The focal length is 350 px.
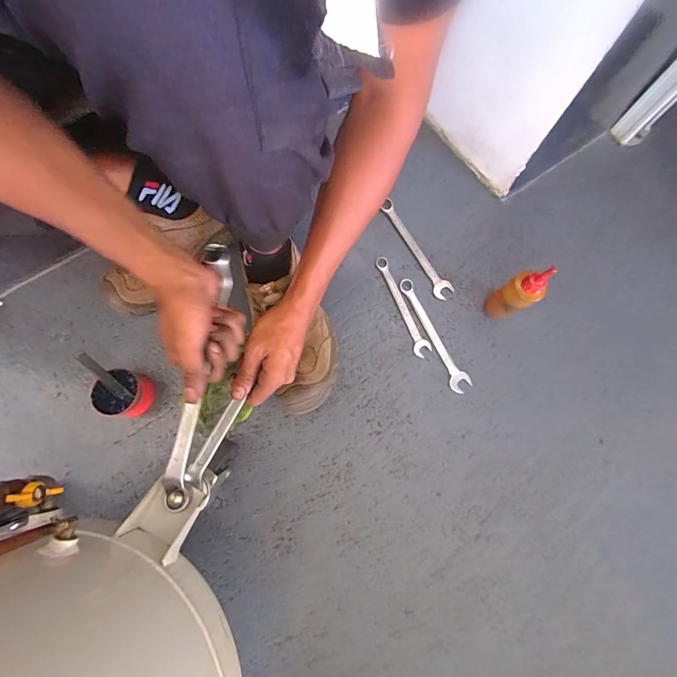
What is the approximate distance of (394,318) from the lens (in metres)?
0.564

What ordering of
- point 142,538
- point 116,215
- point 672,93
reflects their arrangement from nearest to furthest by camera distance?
point 116,215 < point 142,538 < point 672,93

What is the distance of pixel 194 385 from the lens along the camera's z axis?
38.4cm

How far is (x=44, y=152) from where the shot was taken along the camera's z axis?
29.2cm

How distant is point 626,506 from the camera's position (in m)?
0.515

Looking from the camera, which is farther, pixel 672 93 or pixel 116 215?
pixel 672 93

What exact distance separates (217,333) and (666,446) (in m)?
0.652

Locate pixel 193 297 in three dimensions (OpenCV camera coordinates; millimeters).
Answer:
(-153, -44, 371)

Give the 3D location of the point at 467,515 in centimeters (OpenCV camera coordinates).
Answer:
(18.1, 24.6, 50.1)

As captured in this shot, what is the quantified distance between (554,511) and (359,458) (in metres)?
0.287

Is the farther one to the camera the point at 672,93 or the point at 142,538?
the point at 672,93

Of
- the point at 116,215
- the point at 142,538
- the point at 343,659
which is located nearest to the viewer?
the point at 116,215

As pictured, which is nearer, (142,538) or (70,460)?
(142,538)

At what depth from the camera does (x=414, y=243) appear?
0.584m

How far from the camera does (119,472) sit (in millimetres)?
513

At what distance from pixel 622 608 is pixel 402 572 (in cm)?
31.2

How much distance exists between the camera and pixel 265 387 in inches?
17.01

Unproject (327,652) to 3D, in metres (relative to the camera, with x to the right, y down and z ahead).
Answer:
(-0.013, 0.398, 0.467)

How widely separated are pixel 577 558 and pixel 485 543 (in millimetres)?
134

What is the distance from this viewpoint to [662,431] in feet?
1.704

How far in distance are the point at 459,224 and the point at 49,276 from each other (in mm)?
693

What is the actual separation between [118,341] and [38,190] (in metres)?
0.316

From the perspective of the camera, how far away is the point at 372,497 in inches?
19.91
